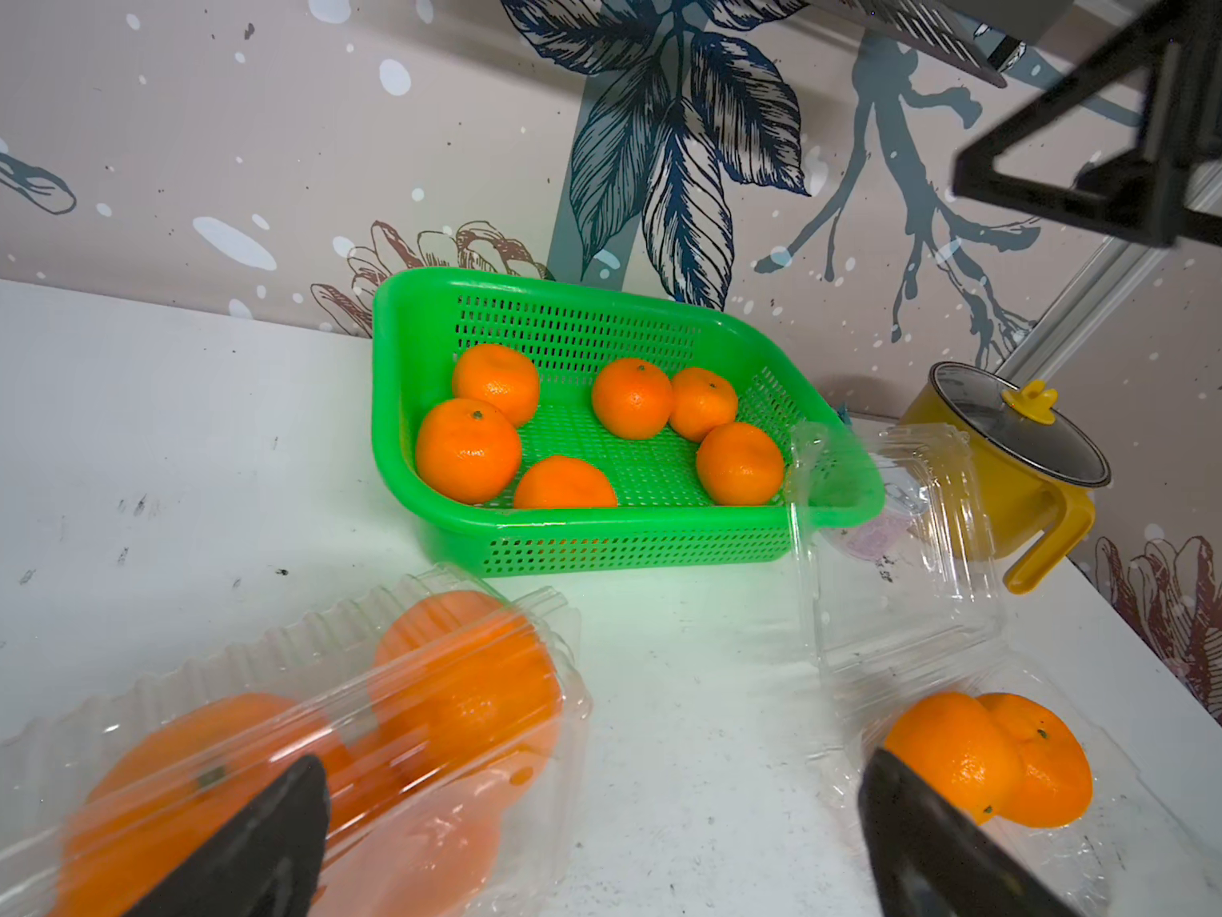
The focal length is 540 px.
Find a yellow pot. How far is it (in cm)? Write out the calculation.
Position in the image: (1043, 462)
Opposite edges: (952, 362), (1072, 548)
Size in the image = √((1072 - 952)² + (548 - 362)²) = 221 px
Actual size ≈ 19.7 cm
Distance from the camera = focal length · actual size / size in the image = 540 · 19.7 / 221 = 48.1 cm
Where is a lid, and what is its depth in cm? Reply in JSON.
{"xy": [1011, 414], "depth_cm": 49.9}
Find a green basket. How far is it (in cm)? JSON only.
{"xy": [441, 311], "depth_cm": 45.5}
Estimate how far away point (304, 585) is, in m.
0.33
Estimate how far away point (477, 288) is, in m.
0.46
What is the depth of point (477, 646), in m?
0.19
